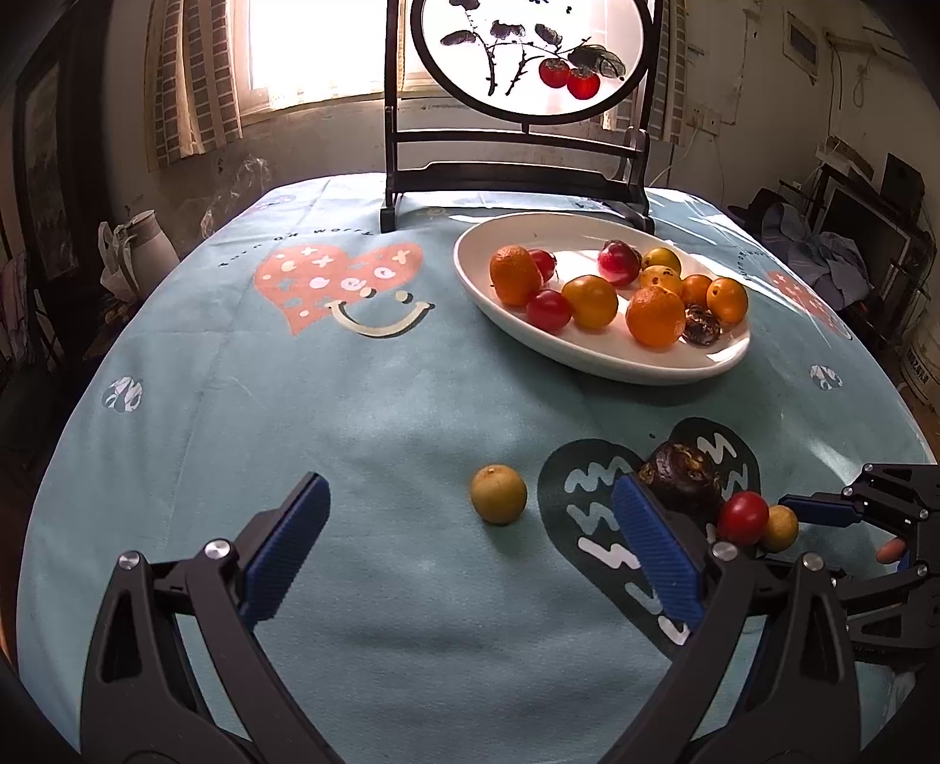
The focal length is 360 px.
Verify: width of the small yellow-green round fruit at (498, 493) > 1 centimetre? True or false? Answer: True
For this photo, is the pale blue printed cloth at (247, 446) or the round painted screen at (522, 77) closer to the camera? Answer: The pale blue printed cloth is the nearer one.
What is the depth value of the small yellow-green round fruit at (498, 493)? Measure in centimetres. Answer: Around 14.6 centimetres.
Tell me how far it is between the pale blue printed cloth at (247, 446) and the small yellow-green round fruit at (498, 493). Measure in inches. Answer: Straight line: 5.4 inches.
